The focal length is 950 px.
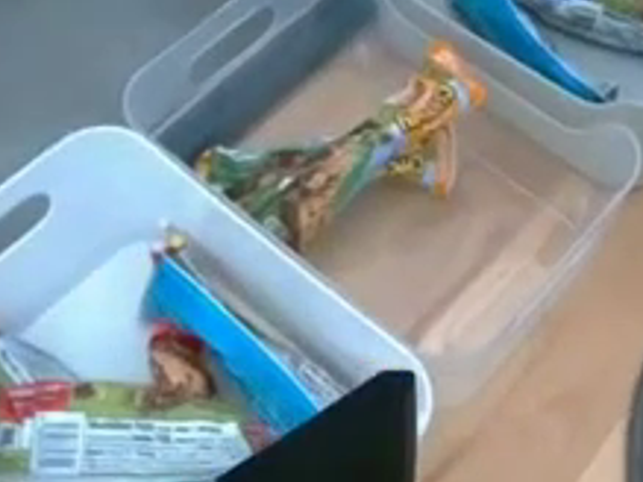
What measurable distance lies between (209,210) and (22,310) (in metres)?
0.10

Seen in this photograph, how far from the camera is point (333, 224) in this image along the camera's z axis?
0.47m

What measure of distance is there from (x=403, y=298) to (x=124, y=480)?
0.15 metres

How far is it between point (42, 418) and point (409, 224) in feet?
0.61

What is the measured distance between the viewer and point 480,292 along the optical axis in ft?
1.47

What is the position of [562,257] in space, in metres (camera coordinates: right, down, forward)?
(0.118, 0.008, 0.454)

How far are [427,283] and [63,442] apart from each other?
173 millimetres

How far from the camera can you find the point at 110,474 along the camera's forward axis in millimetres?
388

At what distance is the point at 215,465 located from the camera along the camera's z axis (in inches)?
15.15

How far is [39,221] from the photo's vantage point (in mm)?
428

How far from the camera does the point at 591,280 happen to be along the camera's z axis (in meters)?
0.45

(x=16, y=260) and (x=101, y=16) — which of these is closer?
(x=16, y=260)

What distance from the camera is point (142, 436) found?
1.289ft

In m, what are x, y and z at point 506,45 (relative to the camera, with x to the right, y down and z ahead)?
(0.098, -0.102, 0.490)

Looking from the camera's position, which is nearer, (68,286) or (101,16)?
(68,286)

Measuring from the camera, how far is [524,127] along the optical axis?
1.538 feet

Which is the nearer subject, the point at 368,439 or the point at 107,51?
the point at 368,439

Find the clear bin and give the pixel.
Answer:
(353, 163)
